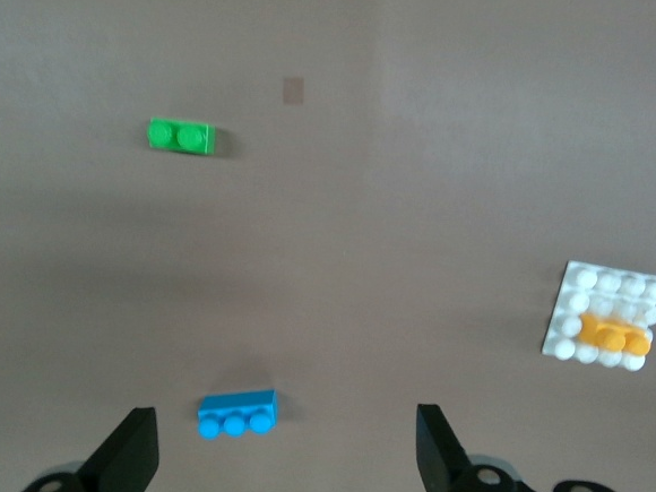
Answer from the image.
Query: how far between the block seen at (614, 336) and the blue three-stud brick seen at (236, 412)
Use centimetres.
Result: 47.4
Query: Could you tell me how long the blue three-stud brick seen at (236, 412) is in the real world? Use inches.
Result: 3.8
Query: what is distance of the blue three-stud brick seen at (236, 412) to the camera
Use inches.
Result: 21.5
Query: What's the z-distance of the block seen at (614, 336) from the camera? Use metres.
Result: 0.531
